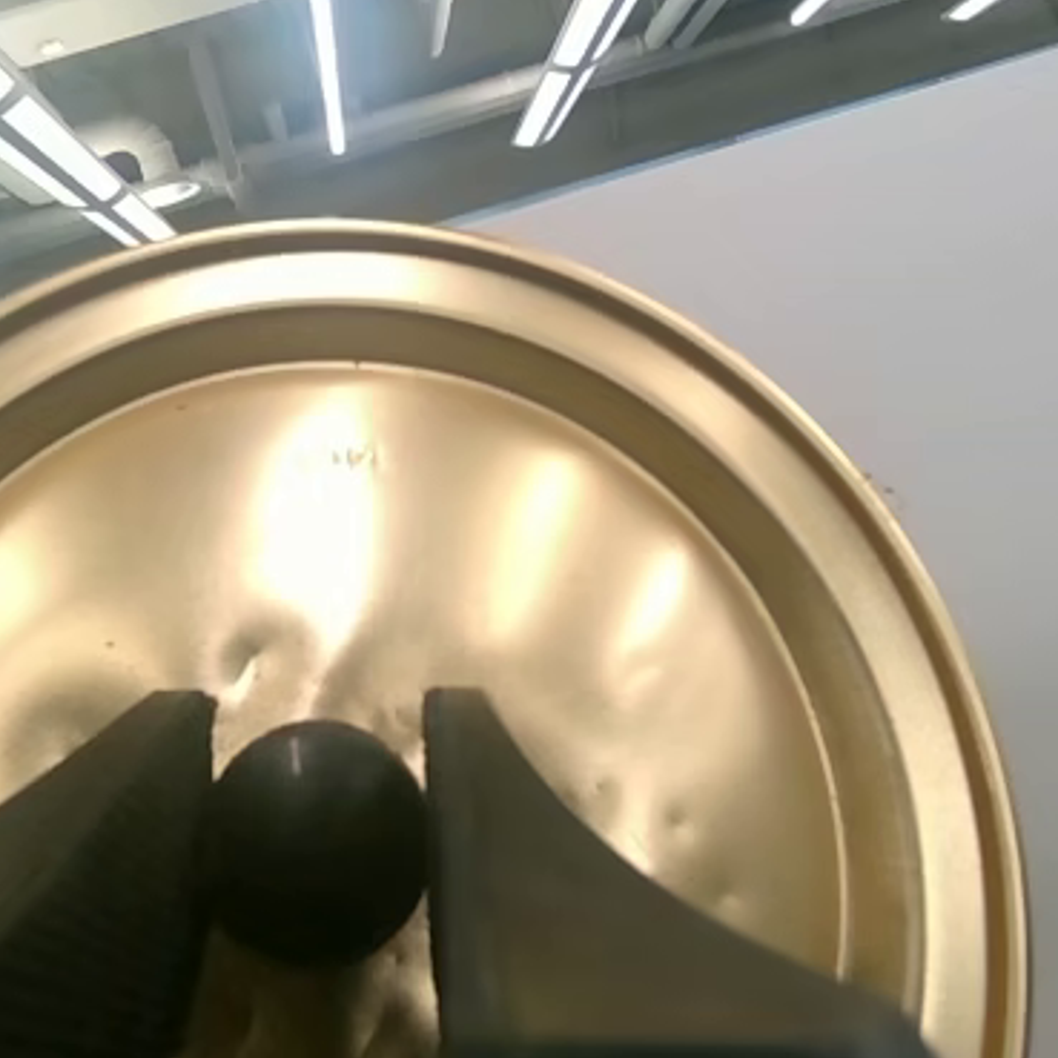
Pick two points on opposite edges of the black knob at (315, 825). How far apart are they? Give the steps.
Physical size ≈ 2.5 cm
Edges: (315, 721), (315, 967)
Size in pixels = 967 − 721 = 246 px
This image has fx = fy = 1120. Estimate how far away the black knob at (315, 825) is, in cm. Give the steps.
Distance = focal length × physical size / size in pixels = 1120 × 2.5 / 246 = 11.4 cm
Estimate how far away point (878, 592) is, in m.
0.139
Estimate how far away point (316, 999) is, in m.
0.123
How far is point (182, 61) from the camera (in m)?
4.421
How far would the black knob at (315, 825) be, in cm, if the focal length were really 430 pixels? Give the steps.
Distance = focal length × physical size / size in pixels = 430 × 2.5 / 246 = 4.4 cm
